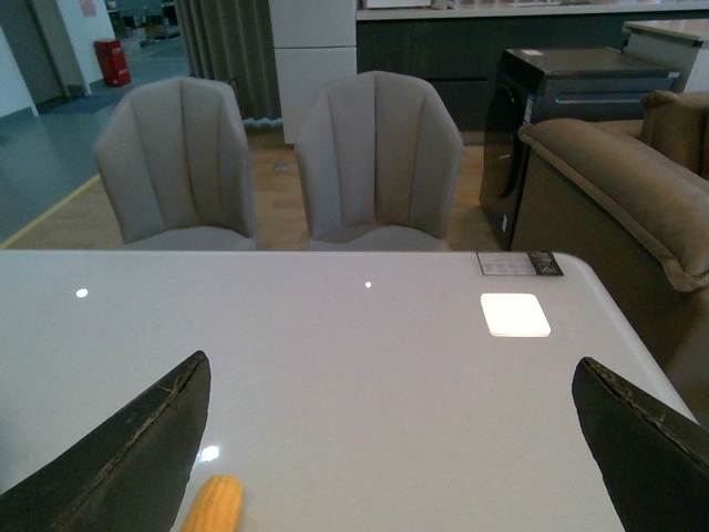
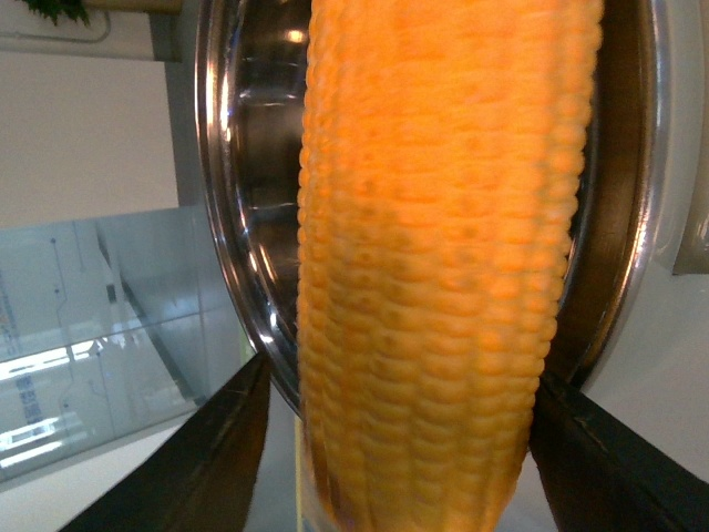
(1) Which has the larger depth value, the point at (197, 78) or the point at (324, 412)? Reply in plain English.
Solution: Out of the point at (197, 78) and the point at (324, 412), the one further from the camera is the point at (197, 78).
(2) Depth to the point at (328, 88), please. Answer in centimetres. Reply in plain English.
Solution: Relative to the camera, the point at (328, 88) sits at a depth of 7.5 centimetres.
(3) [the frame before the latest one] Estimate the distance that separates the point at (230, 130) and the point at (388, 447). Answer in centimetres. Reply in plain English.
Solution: The direct distance between the point at (230, 130) and the point at (388, 447) works out to 93.6 centimetres.
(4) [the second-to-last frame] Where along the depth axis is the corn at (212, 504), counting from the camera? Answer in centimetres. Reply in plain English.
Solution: The corn at (212, 504) lies at roughly 37.9 centimetres from the camera.
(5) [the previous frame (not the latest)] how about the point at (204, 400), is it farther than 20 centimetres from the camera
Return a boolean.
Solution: False
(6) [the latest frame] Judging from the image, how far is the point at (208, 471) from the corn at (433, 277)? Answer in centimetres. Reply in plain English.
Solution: distance from the point at (208, 471) to the corn at (433, 277) is roughly 4.7 centimetres
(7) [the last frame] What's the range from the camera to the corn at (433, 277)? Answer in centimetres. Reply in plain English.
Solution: The image puts the corn at (433, 277) at a depth of 7.0 centimetres.
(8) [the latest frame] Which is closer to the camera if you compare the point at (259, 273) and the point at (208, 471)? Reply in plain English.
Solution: Of the point at (259, 273) and the point at (208, 471), the one in front from the camera's view is the point at (208, 471).
